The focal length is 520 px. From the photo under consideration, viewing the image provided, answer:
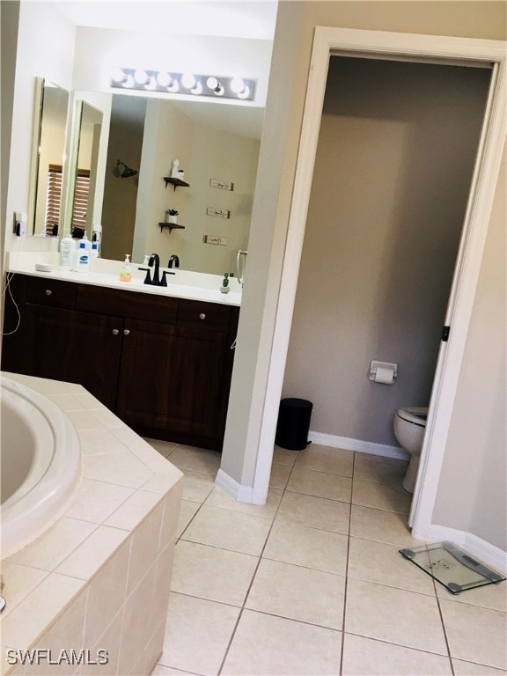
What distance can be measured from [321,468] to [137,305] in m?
1.38

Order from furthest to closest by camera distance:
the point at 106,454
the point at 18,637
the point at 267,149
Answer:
the point at 267,149 > the point at 106,454 > the point at 18,637

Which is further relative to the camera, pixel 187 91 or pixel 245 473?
pixel 187 91

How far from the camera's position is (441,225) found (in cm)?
307

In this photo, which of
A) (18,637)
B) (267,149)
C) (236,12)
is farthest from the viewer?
(236,12)

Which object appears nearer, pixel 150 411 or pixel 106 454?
pixel 106 454

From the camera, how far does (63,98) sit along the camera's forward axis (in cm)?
329

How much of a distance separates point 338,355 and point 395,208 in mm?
958

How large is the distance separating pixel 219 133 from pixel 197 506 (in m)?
2.17

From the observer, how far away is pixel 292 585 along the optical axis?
185 centimetres

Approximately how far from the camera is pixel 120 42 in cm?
325

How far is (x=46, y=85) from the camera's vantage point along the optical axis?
10.2 feet

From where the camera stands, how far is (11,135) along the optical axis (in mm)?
2920

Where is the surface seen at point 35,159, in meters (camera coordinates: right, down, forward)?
(-1.35, -1.11, 3.20)

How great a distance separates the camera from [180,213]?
10.6 ft

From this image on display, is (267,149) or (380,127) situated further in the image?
(380,127)

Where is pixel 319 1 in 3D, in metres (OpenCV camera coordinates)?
(0.27, -1.38, 2.12)

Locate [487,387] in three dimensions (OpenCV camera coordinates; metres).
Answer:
(0.99, 0.21, 2.19)

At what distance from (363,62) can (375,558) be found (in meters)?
2.69

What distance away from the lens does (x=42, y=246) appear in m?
3.32

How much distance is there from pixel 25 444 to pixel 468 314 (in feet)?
5.72

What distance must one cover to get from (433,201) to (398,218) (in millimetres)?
222

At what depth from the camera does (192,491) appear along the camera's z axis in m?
2.45
